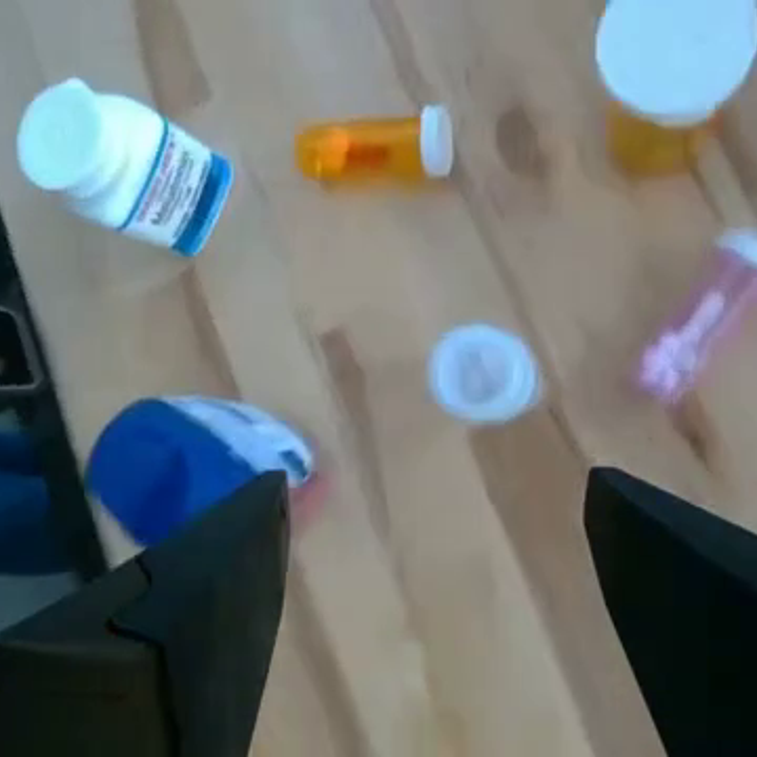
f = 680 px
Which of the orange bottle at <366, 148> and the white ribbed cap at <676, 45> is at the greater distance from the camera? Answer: the orange bottle
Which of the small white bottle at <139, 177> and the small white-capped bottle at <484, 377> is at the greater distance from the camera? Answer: the small white bottle
